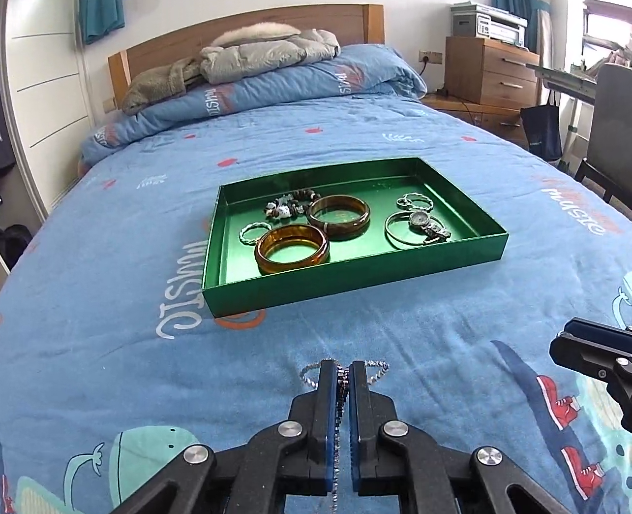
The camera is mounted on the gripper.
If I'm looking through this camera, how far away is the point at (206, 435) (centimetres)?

17.8 cm

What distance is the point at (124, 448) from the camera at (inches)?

6.6 in

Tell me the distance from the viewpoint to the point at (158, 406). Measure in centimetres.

19.6 cm

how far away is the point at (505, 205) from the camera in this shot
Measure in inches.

14.8 in

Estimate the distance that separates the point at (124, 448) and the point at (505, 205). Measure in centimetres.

52.8 cm

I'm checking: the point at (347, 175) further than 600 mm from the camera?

no

